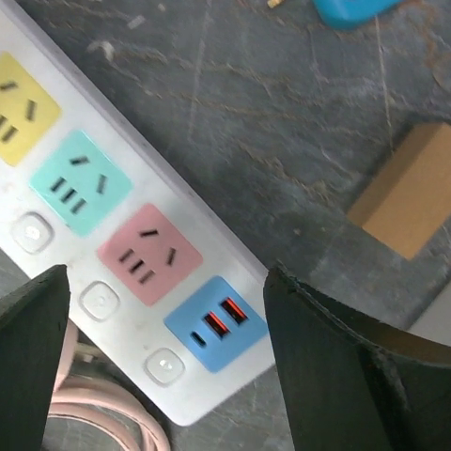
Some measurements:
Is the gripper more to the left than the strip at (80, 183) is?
No

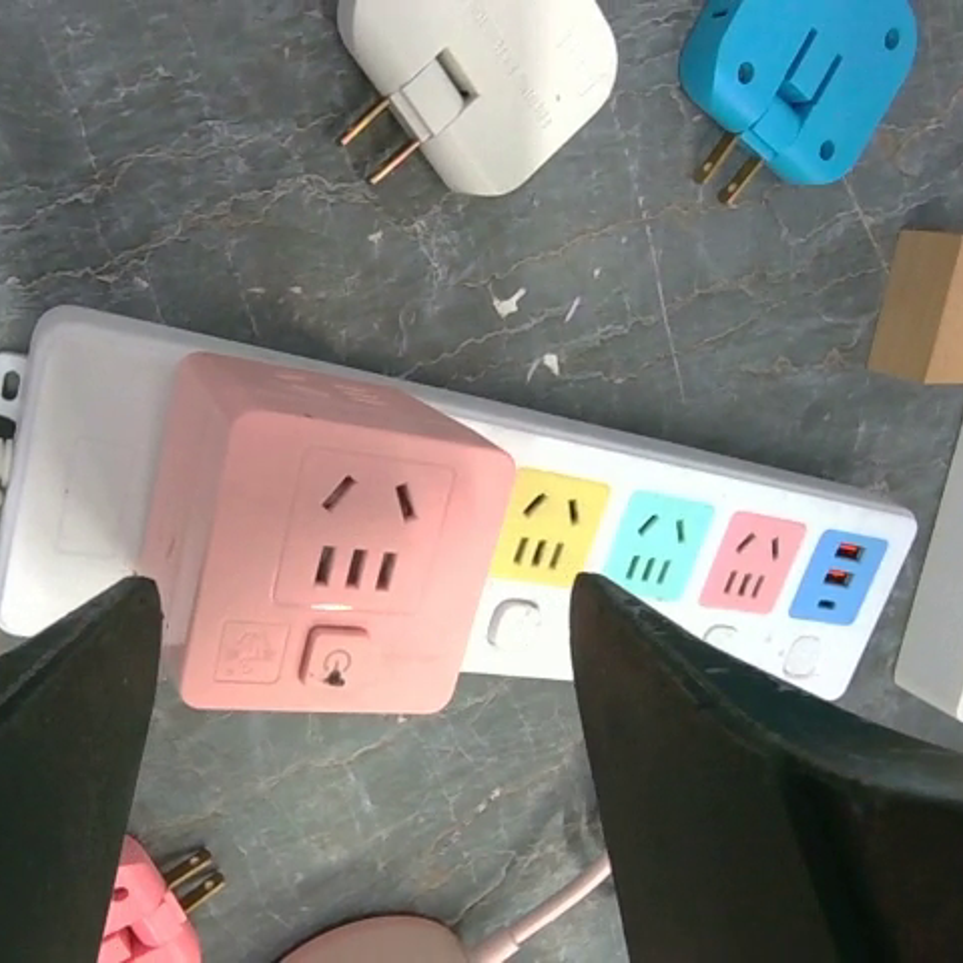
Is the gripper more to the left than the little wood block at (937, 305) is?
Yes

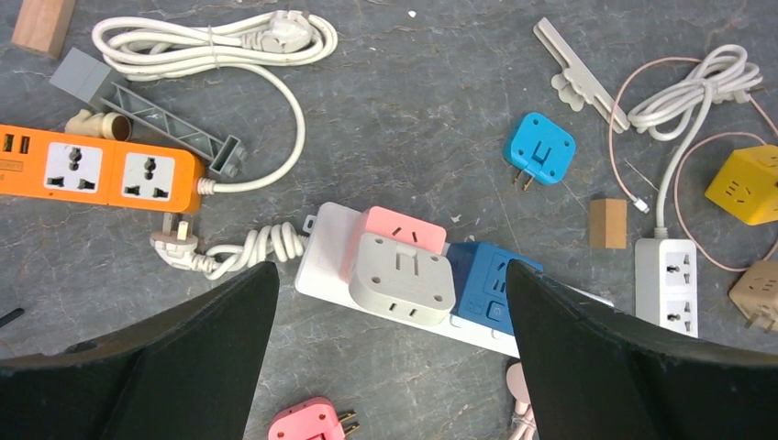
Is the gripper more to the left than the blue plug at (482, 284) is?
Yes

